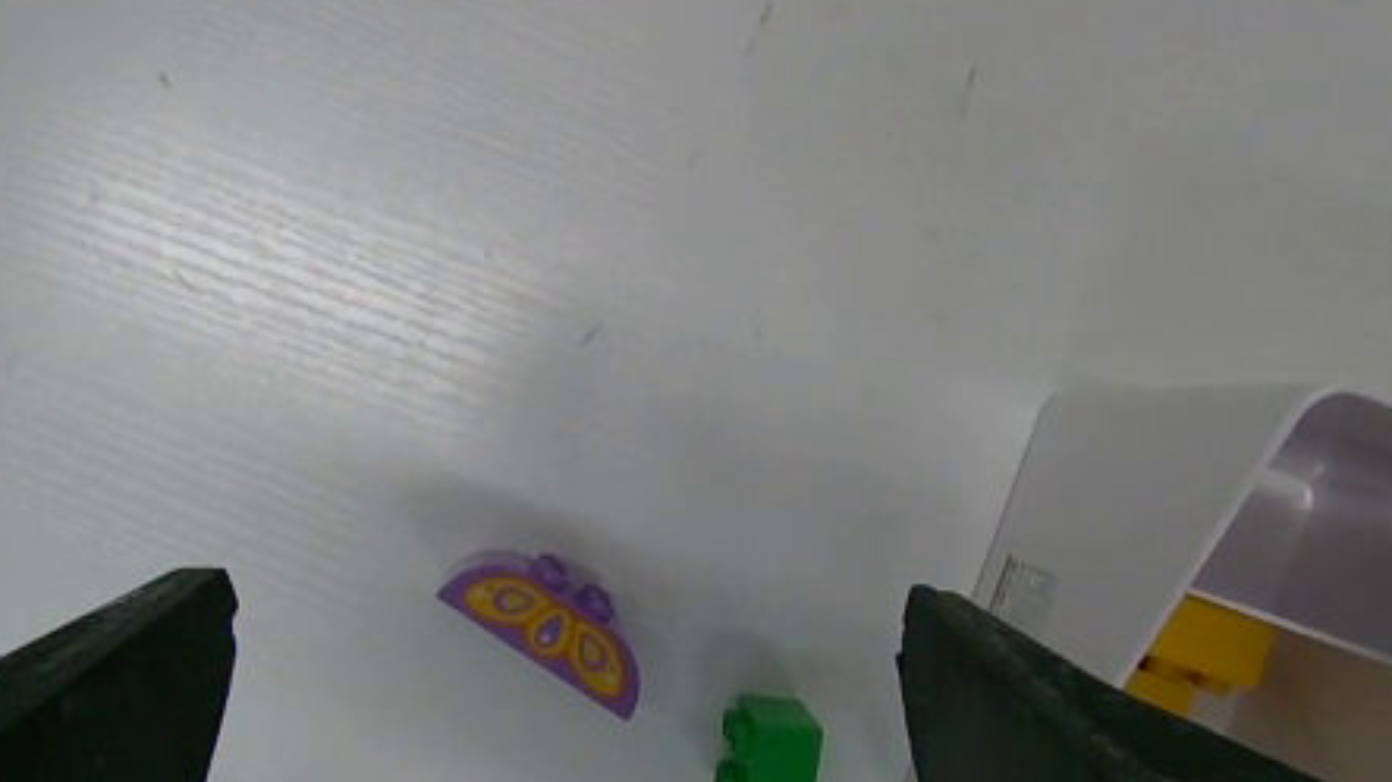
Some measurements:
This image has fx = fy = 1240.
> If the arm picks up objects in order from the left of the image to the right, which does it grab first, the green lego at column 768, row 774 or the purple lego at column 551, row 613?
the purple lego
> To slide the purple lego at column 551, row 613 away from the green lego at column 768, row 774, which way should I push it, left or right, from the camera's view?
left
